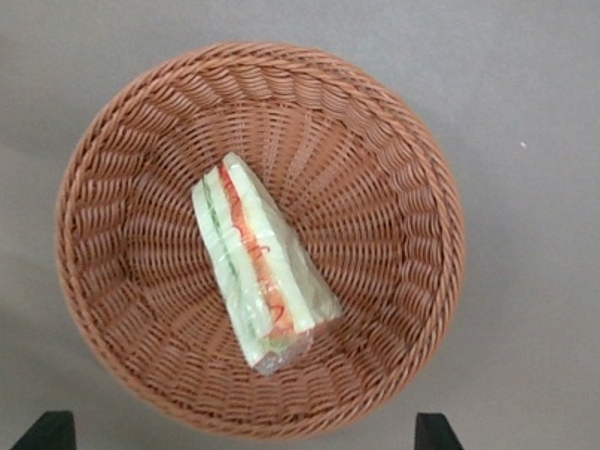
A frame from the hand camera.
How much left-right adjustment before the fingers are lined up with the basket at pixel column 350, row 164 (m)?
Just about 0.057 m to the right.
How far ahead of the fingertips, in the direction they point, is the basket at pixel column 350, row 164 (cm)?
28.1 cm ahead.
